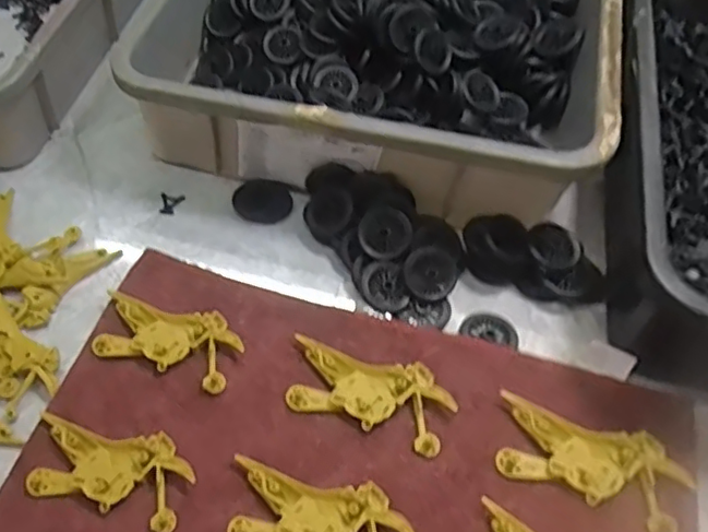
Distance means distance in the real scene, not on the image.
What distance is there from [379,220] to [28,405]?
0.921 ft

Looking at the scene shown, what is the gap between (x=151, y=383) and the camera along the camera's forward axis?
0.430m

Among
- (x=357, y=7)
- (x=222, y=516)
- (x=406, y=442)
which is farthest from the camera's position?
(x=357, y=7)

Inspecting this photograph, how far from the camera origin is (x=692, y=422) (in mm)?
455

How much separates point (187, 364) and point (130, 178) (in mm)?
197

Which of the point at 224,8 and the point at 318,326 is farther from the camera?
the point at 224,8

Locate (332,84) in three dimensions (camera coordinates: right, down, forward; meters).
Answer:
(-0.022, -0.154, 0.570)

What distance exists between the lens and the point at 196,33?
0.614 metres

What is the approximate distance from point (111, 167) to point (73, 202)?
5.3 cm

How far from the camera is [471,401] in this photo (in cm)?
45.0

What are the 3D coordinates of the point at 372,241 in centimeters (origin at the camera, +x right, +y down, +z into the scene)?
(1.0, -1.8, 49.3)

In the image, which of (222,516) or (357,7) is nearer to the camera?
(222,516)

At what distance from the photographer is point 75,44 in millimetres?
537

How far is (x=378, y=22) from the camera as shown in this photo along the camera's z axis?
0.568 metres

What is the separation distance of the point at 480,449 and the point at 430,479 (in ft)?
0.123

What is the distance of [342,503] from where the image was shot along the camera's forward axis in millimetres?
394

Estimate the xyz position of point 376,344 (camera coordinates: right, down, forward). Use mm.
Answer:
(13, 54, 466)

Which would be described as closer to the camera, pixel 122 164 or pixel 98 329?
pixel 98 329

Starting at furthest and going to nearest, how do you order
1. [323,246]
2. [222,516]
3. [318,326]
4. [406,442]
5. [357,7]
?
[357,7]
[323,246]
[318,326]
[406,442]
[222,516]

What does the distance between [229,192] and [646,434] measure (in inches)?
13.16

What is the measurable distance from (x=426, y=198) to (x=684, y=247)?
193mm

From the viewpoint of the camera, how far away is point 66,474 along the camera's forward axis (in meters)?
0.385

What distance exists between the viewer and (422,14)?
0.569 meters
